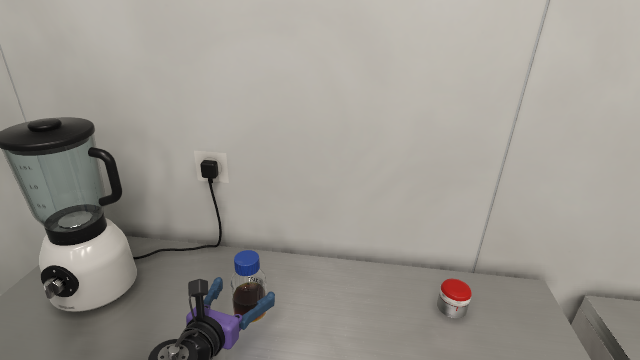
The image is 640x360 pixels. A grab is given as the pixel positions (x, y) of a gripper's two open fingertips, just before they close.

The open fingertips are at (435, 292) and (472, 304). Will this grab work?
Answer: Yes

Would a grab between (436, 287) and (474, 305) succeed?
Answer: Yes

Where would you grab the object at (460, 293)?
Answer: [[434, 292], [474, 305]]

